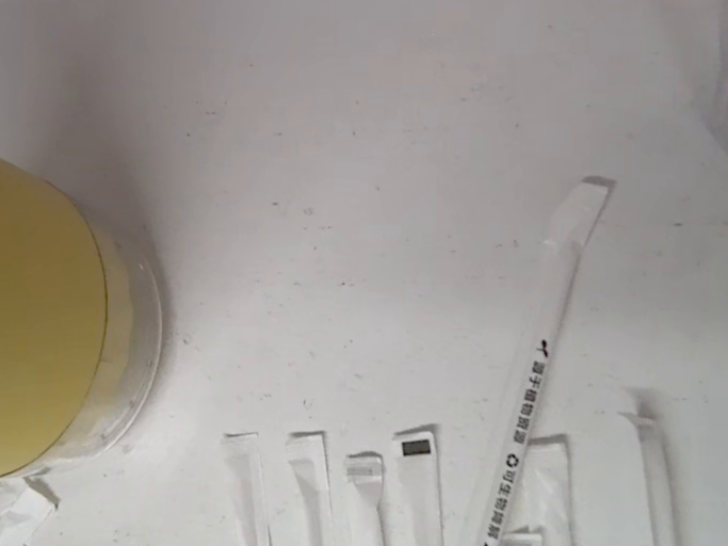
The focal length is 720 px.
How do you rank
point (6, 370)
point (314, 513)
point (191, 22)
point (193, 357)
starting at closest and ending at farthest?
point (6, 370) → point (314, 513) → point (193, 357) → point (191, 22)

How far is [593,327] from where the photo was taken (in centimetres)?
25.2

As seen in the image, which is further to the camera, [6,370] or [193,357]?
[193,357]

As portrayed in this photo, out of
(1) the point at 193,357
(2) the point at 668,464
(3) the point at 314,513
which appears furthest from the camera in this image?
(1) the point at 193,357

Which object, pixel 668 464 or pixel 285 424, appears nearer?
pixel 668 464

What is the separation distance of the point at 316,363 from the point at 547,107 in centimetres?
12.1

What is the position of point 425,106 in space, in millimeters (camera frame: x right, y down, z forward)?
(22, -58, 284)

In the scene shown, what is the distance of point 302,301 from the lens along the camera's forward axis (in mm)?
281

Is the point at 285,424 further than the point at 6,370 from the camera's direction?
Yes

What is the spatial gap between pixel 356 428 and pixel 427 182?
0.09m

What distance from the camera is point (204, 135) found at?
30.7 centimetres

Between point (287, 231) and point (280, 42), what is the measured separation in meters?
0.08

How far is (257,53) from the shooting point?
0.31m

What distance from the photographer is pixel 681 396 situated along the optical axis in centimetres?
24.1

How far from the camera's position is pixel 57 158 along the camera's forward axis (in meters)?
0.33

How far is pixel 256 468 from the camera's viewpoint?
10.70 inches

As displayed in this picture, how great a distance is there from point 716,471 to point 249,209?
0.19 m

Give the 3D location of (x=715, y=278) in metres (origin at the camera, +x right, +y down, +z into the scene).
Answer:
(0.113, 0.003, 0.246)

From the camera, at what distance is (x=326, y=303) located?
0.913 feet

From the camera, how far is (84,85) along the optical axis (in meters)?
0.33

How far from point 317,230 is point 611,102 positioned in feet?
0.37

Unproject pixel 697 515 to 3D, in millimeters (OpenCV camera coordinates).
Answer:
(105, 73, 232)

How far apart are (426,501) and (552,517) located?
4.2cm
